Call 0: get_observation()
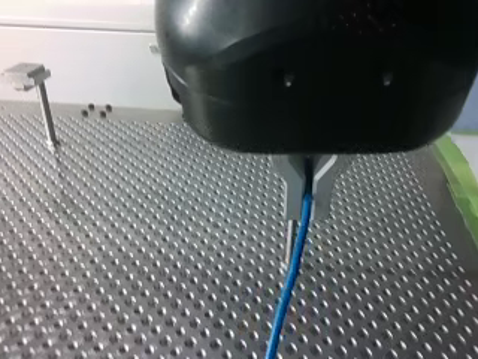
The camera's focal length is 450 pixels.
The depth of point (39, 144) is 67.5 centimeters.
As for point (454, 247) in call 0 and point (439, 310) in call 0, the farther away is point (454, 247) in call 0.
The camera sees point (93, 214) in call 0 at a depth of 52.0 centimeters.
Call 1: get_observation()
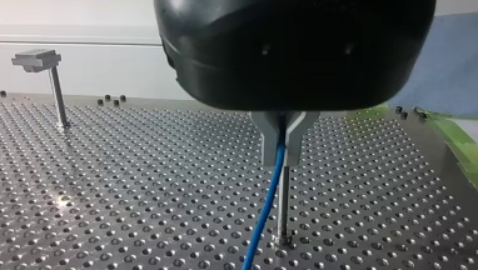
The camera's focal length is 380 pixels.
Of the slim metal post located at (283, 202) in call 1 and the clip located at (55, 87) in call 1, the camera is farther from the clip.
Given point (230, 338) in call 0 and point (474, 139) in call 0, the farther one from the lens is point (474, 139) in call 0.
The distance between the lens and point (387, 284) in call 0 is 42.0 centimeters.
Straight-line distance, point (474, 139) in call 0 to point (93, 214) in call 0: 59.7 centimeters.
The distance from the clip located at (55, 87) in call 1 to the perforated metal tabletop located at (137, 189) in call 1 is 25.5 centimeters.
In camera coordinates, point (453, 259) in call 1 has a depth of 30.0 centimeters.
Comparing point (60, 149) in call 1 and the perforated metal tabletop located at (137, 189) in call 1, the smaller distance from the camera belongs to the perforated metal tabletop located at (137, 189) in call 1.
